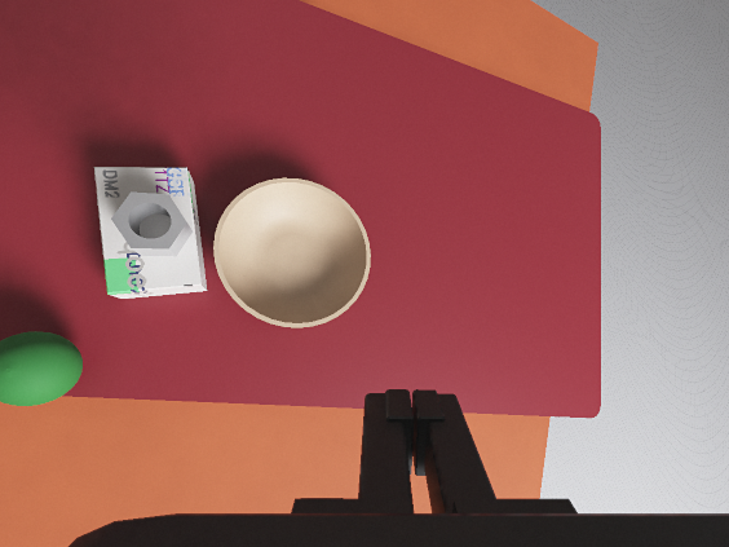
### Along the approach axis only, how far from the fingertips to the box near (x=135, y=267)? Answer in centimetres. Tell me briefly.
11 cm.

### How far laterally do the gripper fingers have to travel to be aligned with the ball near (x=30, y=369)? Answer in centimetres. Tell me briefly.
From here, 18 cm to the left.

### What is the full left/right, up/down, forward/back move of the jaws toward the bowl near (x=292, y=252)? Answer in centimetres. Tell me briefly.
That's 7 cm to the left, 3 cm up and 16 cm forward.

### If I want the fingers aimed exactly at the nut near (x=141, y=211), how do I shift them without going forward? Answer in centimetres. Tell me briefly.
15 cm to the left and 6 cm up.

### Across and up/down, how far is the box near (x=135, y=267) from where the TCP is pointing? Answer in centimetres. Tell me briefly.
Needs 15 cm to the left and 2 cm up to point at the box near (x=135, y=267).

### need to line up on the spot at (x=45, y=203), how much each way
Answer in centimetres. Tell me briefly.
About 21 cm to the left and 6 cm up.

